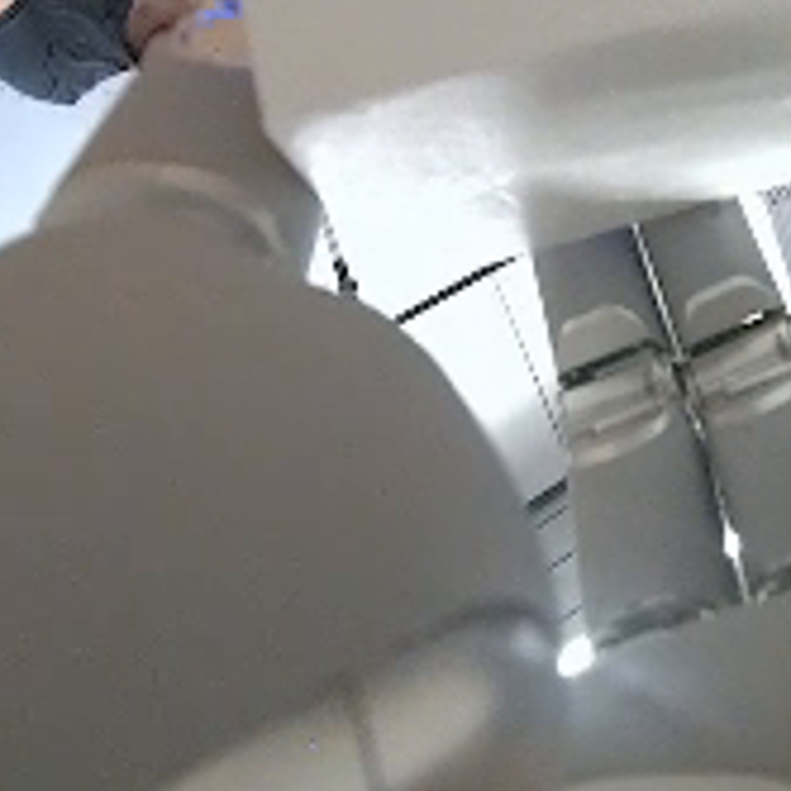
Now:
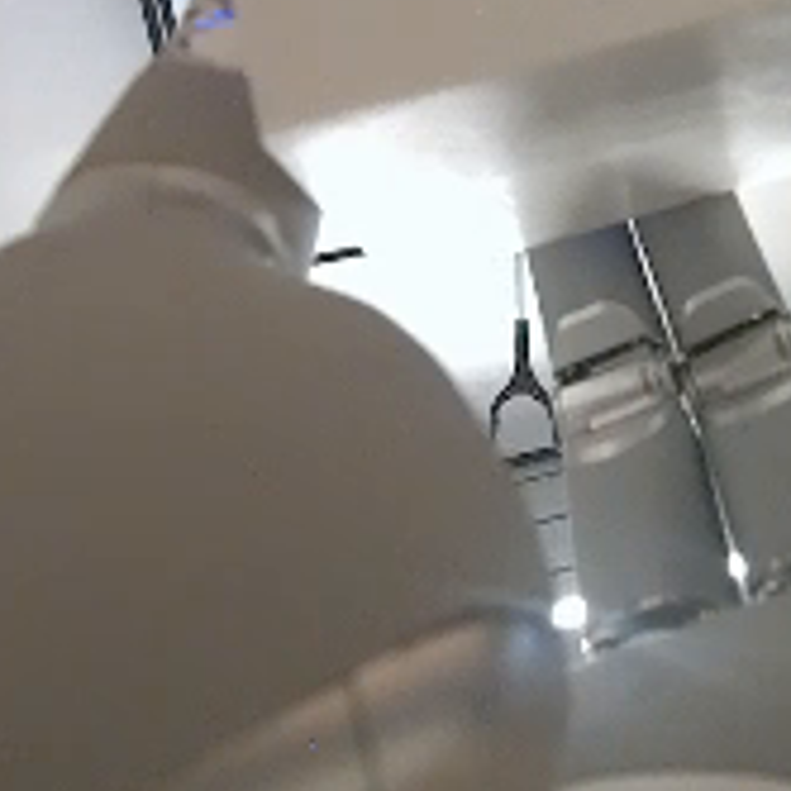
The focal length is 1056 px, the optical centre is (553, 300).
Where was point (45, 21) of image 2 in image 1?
out of view
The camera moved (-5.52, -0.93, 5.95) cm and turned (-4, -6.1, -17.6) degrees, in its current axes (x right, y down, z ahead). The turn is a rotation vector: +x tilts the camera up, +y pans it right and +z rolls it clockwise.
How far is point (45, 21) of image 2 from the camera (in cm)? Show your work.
Match in image 1: out of view, so can't triangulate
Depth: about 216.0 cm
